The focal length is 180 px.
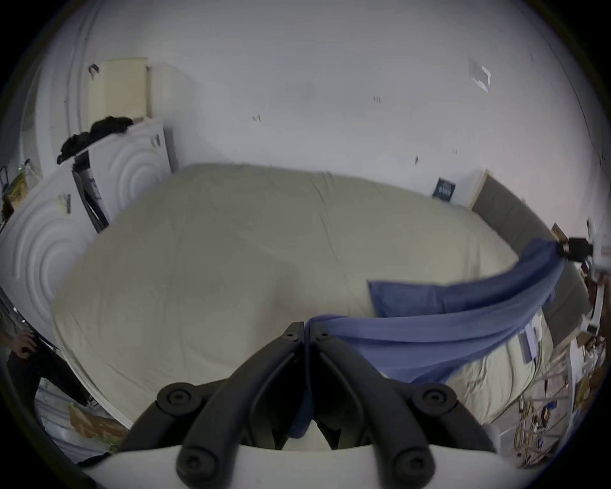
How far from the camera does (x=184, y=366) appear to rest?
229mm

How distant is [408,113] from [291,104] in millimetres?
645

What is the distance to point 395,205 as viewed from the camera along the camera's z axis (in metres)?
0.807

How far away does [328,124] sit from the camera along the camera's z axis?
33.00 inches

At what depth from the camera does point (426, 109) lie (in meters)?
0.675

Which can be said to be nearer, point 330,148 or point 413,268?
point 413,268

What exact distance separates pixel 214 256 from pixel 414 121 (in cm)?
116.0

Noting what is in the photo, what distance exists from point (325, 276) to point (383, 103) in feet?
3.139

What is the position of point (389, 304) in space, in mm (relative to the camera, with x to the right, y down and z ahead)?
(195, 138, 378)

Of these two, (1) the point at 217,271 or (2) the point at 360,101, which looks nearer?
(1) the point at 217,271

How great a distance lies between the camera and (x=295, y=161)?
0.995 metres

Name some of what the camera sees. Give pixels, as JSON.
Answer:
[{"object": "blue cloth", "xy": [413, 337]}]

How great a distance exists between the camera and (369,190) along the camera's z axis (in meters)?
0.904

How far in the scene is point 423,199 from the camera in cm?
96.7

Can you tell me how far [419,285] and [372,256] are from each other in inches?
6.38

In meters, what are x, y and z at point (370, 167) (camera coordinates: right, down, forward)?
(0.382, -0.460, 0.967)

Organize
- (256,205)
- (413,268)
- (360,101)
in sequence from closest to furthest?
(413,268)
(256,205)
(360,101)

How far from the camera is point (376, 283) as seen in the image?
0.429 meters
